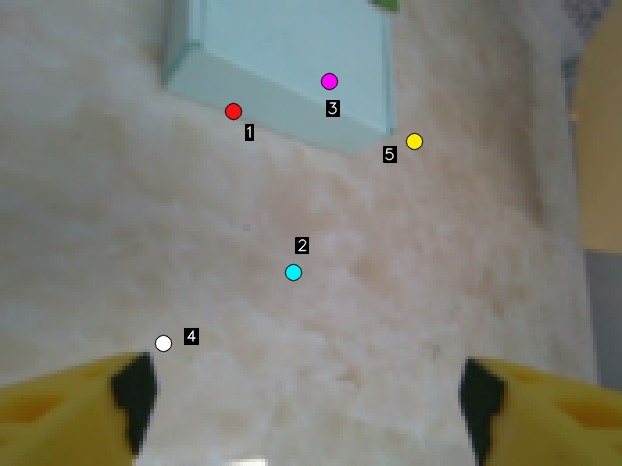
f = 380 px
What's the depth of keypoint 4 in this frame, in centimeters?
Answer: 19.3
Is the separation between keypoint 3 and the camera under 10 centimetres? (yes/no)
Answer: no
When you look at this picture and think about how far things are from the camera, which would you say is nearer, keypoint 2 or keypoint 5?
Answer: keypoint 2
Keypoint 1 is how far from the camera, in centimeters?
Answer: 23.6
